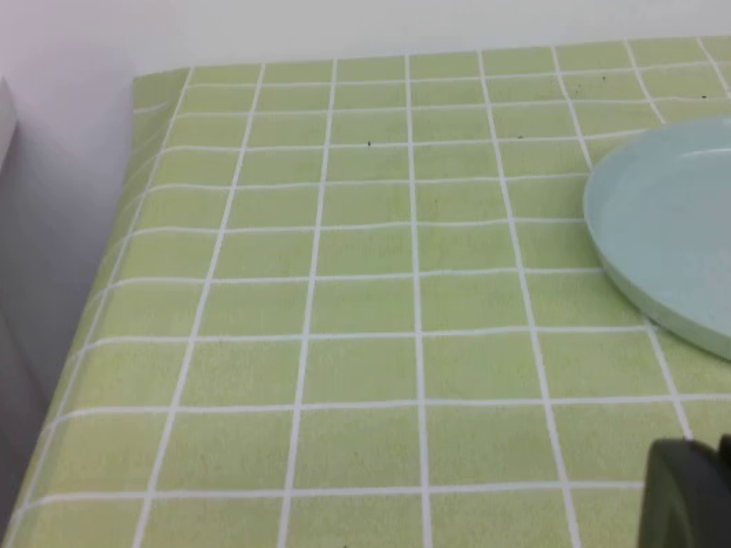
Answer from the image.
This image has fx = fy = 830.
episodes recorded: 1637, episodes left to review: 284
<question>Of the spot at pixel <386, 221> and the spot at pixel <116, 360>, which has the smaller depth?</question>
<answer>The spot at pixel <116, 360>.</answer>
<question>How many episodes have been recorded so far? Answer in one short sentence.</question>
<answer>So far, 1637 episodes have been recorded.</answer>
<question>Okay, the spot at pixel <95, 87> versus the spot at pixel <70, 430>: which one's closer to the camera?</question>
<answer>The spot at pixel <70, 430>.</answer>
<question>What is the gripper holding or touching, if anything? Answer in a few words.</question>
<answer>Nothing that can be seen</answer>
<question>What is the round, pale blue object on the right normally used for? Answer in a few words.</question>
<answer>Serving or holding food</answer>
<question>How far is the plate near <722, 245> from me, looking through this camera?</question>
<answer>407mm.</answer>
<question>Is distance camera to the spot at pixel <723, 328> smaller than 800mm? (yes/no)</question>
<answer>Yes.</answer>
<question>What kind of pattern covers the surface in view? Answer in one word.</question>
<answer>Grid</answer>
